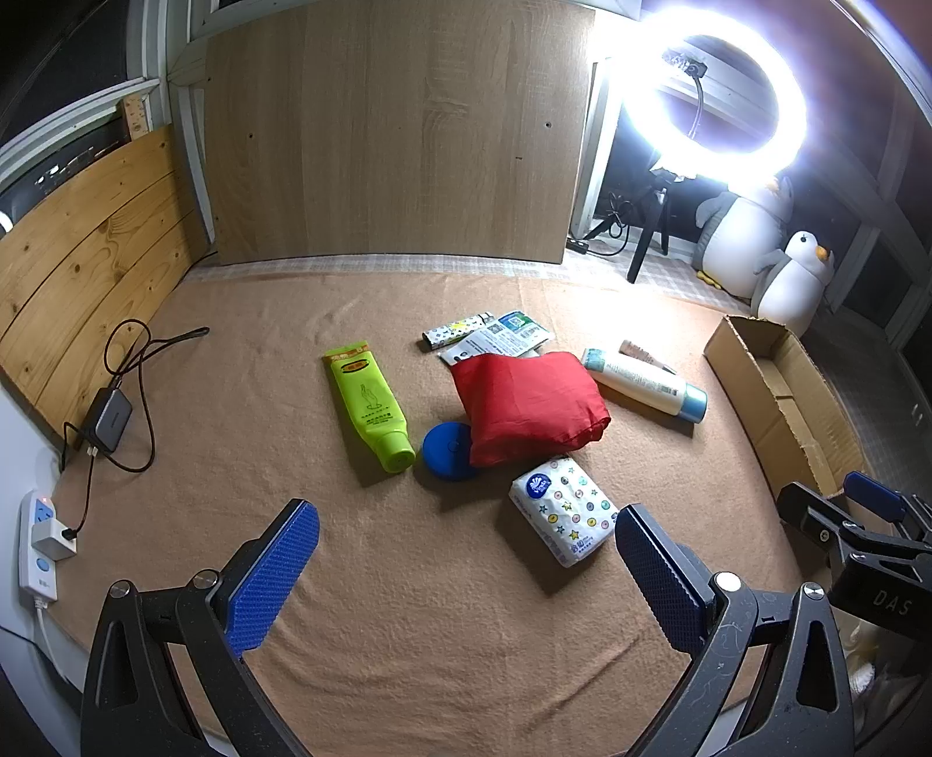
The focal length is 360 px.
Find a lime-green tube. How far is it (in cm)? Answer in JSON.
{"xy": [370, 403], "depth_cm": 30.4}
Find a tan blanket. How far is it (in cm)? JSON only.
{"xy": [431, 626], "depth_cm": 20.5}
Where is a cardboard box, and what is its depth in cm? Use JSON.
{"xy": [775, 364], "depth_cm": 40.1}
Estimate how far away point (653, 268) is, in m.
0.544
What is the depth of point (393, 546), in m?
0.241
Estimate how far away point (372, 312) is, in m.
0.400
